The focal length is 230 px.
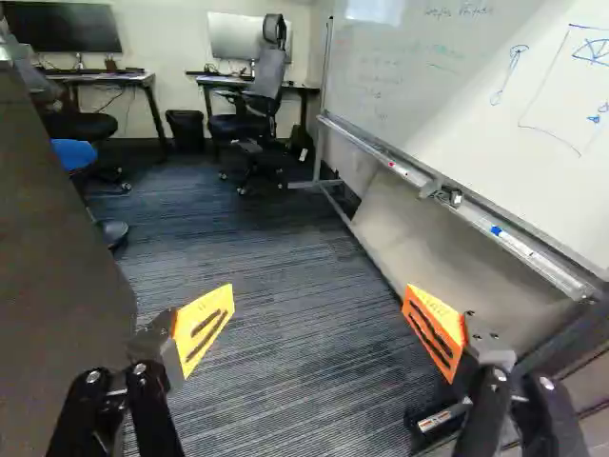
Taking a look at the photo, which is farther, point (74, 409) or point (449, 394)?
point (449, 394)

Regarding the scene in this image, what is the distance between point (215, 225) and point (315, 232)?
749 millimetres

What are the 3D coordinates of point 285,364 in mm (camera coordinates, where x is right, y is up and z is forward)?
(-119, -551, 991)

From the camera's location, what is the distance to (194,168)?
7.908 ft

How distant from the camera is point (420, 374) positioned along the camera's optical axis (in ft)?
3.31

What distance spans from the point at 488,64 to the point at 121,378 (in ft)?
3.20

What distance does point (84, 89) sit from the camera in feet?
7.42

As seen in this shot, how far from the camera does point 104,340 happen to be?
76.6 cm

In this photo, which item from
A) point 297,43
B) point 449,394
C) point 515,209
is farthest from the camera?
point 297,43

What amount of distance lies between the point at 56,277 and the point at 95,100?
290.7 cm

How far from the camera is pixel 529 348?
76.6 centimetres

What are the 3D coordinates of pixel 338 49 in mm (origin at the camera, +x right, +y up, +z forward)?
(162, 1212, 1437)

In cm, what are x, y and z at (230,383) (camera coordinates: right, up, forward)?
(-33.4, -58.7, 91.3)

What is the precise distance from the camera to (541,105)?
535mm

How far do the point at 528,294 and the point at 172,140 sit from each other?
3.54m

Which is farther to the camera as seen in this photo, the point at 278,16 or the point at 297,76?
the point at 297,76

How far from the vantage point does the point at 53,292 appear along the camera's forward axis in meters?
0.56

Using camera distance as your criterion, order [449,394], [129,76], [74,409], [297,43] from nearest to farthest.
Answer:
[74,409], [449,394], [129,76], [297,43]

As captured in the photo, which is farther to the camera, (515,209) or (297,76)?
(297,76)

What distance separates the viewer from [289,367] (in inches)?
38.60

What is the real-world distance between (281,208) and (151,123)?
211.0cm

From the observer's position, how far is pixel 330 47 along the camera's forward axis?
1521 mm

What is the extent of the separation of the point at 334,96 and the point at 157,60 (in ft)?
6.88
